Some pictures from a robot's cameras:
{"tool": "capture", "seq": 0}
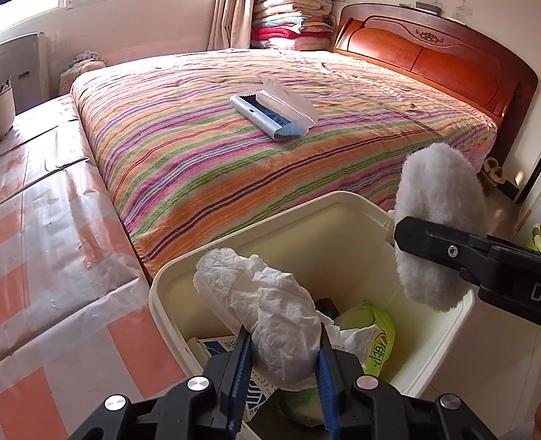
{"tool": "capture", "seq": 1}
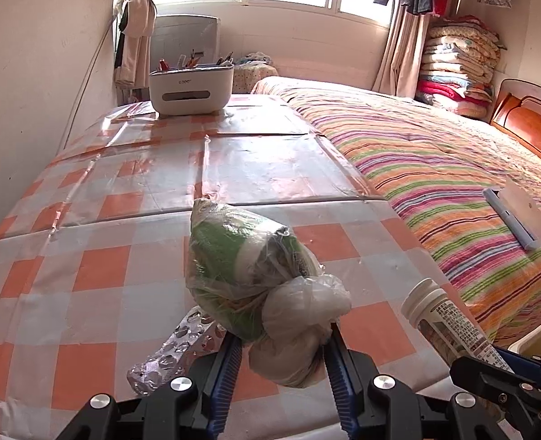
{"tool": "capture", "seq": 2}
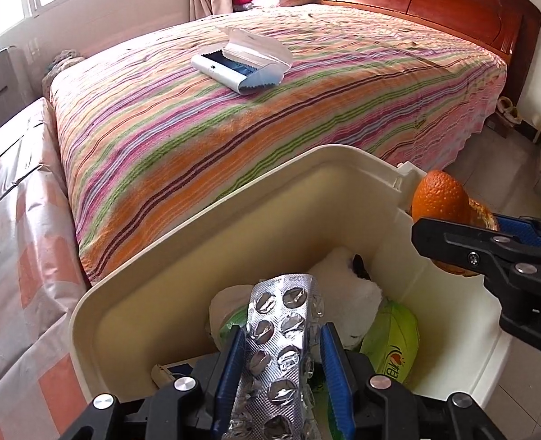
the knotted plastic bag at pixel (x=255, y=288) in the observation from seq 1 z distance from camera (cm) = 10.1
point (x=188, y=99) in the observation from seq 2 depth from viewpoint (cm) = 27.3
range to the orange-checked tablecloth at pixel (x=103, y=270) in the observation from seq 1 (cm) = 22.5
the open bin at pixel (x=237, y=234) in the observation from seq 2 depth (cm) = 16.1
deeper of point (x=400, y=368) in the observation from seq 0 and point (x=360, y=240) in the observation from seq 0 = point (x=360, y=240) in the observation from seq 0
